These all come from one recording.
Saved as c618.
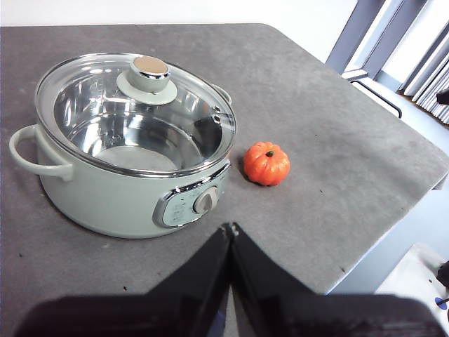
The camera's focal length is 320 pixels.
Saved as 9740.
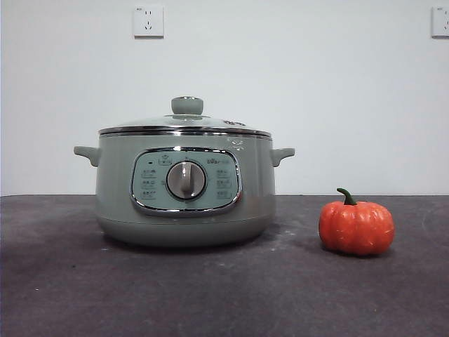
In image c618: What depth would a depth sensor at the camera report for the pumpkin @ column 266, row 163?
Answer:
54.8 centimetres
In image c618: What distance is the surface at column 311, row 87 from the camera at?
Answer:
91.4 centimetres
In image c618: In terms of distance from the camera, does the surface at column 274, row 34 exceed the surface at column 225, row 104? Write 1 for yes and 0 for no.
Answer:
1
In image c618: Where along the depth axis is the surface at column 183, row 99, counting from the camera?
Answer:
48.2 centimetres
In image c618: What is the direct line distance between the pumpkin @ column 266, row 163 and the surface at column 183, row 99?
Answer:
17.8 centimetres
